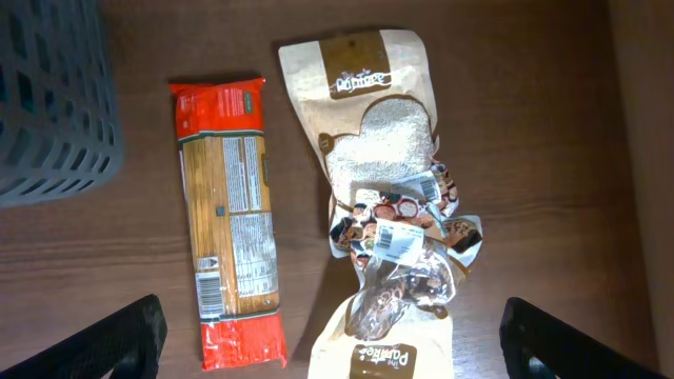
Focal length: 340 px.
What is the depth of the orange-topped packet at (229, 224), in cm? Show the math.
Actual size ≈ 8.0 cm
Endpoints: (190, 228), (271, 221)
Size in the image = sqrt((271 - 190)^2 + (228 - 221)^2) = 81 px
Depth = focal length * actual size / size in the image = 340 * 8.0 / 81 = 33.6 cm
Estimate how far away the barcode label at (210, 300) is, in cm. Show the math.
Actual size ≈ 4.3 cm
Endpoints: (207, 273), (212, 317)
Size in the image = sqrt((212 - 207)^2 + (317 - 273)^2) = 44 px
Depth = focal length * actual size / size in the image = 340 * 4.3 / 44 = 33.2 cm
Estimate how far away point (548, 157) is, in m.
0.419
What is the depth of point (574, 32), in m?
0.435
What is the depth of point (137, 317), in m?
0.082
